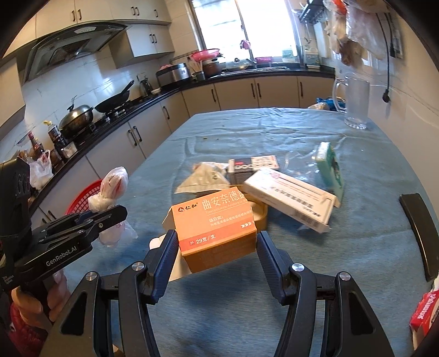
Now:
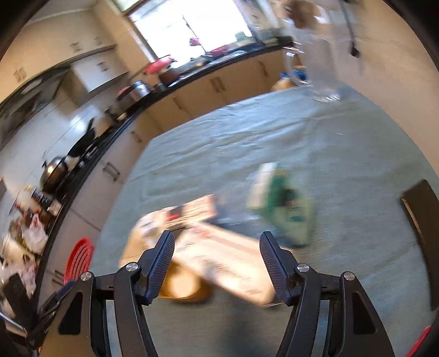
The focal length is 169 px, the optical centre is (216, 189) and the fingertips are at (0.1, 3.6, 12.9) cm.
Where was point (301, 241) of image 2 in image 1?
[339, 199]
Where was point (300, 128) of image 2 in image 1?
[334, 138]
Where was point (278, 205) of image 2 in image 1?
[332, 167]
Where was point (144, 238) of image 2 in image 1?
[215, 170]
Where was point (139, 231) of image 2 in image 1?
[208, 165]
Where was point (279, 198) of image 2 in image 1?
[331, 162]
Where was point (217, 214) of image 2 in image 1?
[279, 167]
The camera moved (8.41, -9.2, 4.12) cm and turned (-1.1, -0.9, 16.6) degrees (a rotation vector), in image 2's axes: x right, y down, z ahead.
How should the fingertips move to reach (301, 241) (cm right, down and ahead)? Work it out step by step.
Same point in image 1: (339, 199)
Lens distortion: too large to triangulate
Estimated depth ≈ 14.6 cm
Right of the camera ≈ 8.5 cm
Down from the camera ≈ 5.1 cm
Offset = (right, down, depth) − fingertips = (8.5, 5.1, 14.6) − (0.1, 3.6, 12.9) = (8.4, 1.5, 1.7) cm
Between the fingers? no
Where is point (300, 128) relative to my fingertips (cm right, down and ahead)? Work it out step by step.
Same point in image 1: (334, 138)
Lens distortion: too large to triangulate
Estimated depth ≈ 27.2 cm
Right of the camera ≈ 15.6 cm
Down from the camera ≈ -11.5 cm
Offset = (right, down, depth) − fingertips = (15.6, -11.5, 27.2) − (0.1, 3.6, 12.9) = (15.5, -15.1, 14.3) cm
Between the fingers? no
